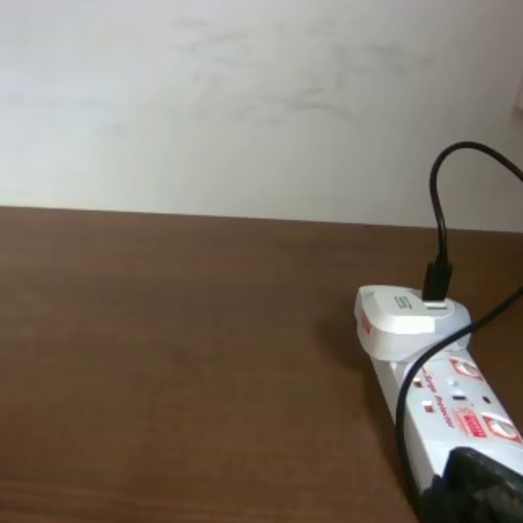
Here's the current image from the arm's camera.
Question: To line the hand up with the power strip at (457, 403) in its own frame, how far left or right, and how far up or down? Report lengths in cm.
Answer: Aligning the claw with the power strip at (457, 403) in the end effector's frame takes 16.2cm right and 13.5cm down.

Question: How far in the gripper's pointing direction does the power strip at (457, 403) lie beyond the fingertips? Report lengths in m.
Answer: About 0.191m along the axis.

